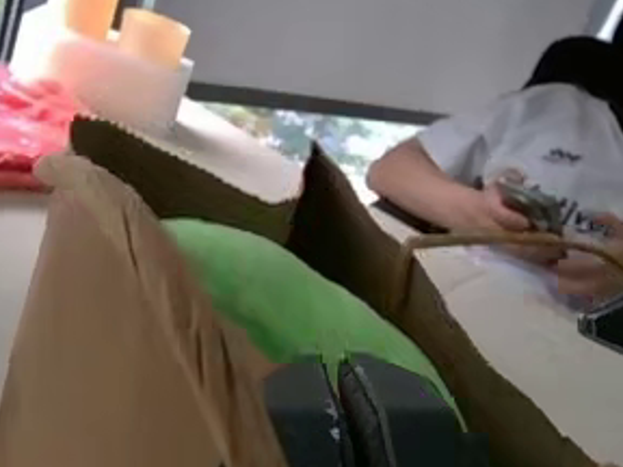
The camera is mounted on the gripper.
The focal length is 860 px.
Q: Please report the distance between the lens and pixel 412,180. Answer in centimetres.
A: About 124.3 centimetres
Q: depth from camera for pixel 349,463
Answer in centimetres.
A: About 7.2 centimetres
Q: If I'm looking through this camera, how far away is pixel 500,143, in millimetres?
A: About 1208 millimetres
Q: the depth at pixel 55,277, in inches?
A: About 7.1 inches
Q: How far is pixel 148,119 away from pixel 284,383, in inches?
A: About 26.6 inches
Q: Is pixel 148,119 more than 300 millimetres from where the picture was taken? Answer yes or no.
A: Yes
